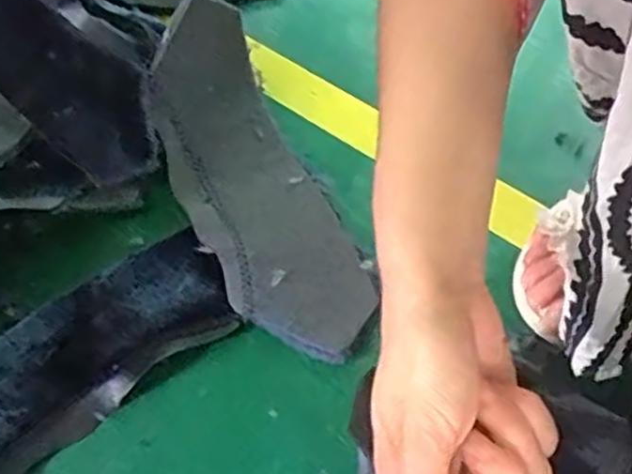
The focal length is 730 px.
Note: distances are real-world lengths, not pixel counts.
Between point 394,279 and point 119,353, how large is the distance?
0.898 ft

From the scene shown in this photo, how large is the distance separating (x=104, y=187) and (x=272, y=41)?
247 mm

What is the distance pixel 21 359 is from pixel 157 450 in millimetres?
118

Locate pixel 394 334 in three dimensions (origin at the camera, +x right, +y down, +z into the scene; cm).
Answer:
(3.3, 4.1, 30.2)

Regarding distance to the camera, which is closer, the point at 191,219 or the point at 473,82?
the point at 473,82

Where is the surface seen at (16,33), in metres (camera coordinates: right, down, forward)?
(-0.230, -0.156, 0.557)

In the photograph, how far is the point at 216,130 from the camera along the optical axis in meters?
0.60

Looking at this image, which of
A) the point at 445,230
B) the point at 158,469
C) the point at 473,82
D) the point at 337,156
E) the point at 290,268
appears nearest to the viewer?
the point at 445,230

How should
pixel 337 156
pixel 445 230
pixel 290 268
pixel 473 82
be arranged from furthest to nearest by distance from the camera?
pixel 337 156
pixel 290 268
pixel 473 82
pixel 445 230

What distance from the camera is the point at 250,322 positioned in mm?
523

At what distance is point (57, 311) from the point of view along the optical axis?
20.97 inches

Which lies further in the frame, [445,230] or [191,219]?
[191,219]

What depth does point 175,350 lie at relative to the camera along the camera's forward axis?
1.686 ft

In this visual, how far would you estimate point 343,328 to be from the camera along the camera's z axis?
51.4cm

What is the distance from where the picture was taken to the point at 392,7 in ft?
1.16

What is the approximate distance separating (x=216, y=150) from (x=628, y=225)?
14.43 inches

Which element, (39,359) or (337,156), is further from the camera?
(337,156)

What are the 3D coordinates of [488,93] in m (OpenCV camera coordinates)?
(0.083, -0.069, 0.347)

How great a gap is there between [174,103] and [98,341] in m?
0.19

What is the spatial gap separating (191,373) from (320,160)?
0.687ft

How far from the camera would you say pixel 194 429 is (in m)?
0.49

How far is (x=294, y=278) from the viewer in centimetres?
53.0

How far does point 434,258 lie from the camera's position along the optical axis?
302 mm
